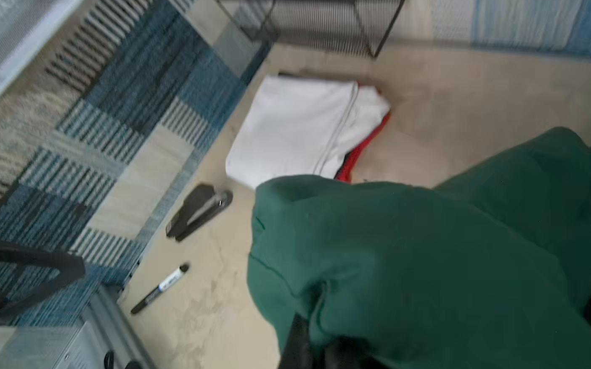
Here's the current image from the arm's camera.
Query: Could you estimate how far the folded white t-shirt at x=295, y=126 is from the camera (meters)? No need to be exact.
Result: About 0.48 m.
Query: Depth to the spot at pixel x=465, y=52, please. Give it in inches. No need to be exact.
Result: About 17 in.
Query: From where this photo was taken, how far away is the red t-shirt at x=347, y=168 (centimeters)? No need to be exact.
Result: Looks like 46 cm.
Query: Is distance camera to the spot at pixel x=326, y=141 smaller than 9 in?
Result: No
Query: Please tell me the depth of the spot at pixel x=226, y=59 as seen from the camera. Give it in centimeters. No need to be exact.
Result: The depth is 74 cm.
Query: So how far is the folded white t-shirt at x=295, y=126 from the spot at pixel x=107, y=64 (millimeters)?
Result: It comes to 399 mm.
